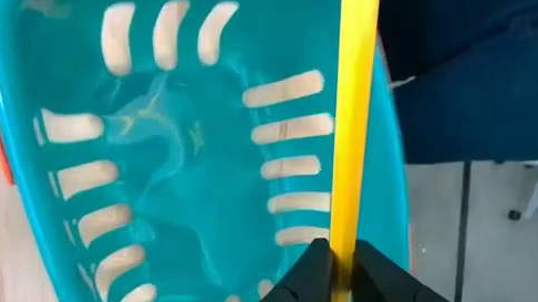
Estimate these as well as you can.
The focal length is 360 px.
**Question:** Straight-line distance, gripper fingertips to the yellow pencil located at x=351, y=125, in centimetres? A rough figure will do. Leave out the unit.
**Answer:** 4

